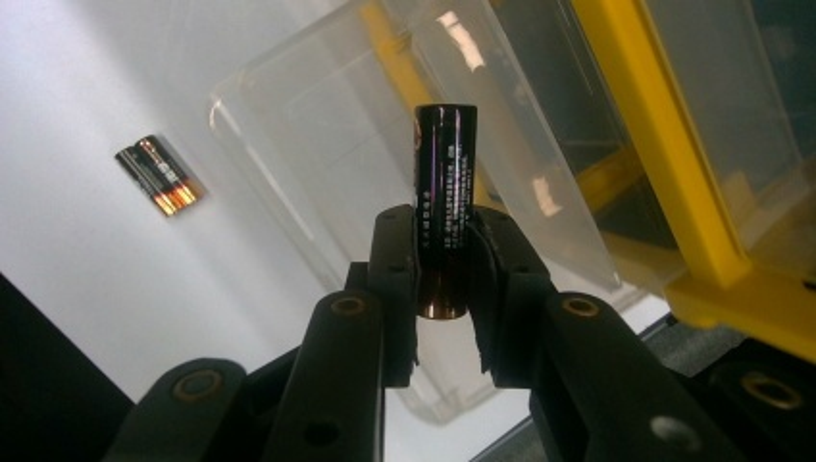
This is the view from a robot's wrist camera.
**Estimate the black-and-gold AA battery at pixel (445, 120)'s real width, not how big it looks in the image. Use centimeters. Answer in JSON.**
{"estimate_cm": 1.4}

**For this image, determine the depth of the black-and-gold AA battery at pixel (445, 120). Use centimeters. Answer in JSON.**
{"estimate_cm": 9.6}

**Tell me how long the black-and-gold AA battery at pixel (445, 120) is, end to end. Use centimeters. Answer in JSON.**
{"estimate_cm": 5.3}

